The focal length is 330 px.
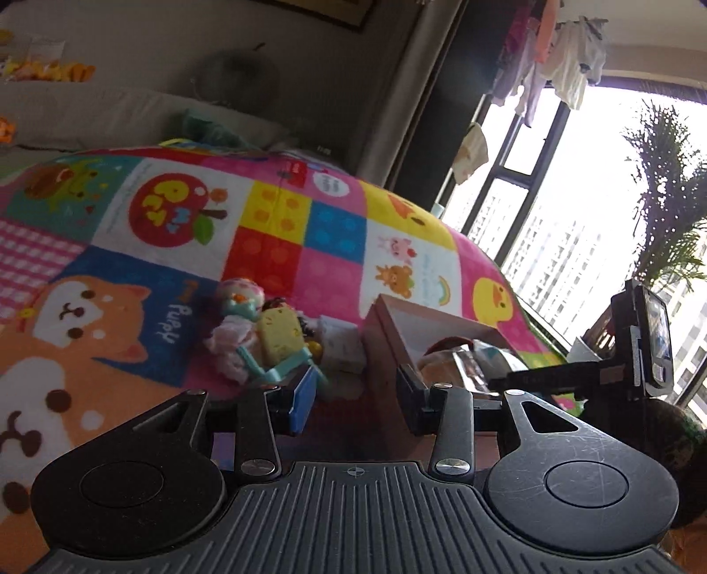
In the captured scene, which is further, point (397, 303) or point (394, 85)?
point (394, 85)

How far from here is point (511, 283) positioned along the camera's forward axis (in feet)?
8.573

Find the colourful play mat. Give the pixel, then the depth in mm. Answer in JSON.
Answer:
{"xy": [265, 221], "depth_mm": 466}

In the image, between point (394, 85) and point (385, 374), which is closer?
point (385, 374)

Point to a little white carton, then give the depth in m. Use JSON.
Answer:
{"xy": [340, 345], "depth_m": 0.357}

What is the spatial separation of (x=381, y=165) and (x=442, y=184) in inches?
15.45

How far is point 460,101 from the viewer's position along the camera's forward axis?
0.979 m

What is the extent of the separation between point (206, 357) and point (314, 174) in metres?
0.419

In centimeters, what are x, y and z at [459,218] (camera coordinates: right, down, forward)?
(113.9, -80.3, 342.3)

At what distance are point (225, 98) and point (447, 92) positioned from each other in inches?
31.25

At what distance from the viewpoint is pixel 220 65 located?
0.963 meters

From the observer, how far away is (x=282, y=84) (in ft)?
3.624

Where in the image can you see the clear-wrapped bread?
[442,362]

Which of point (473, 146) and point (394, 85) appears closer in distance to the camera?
point (394, 85)

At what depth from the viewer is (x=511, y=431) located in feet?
0.244

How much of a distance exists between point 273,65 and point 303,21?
243 mm

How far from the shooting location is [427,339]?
427 mm

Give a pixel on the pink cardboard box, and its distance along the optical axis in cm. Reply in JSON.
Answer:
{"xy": [385, 349], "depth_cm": 33.2}

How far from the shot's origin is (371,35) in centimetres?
108.6

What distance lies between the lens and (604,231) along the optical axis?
187.1cm

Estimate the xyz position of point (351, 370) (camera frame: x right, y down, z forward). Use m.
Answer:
(-0.004, 0.083, 0.343)
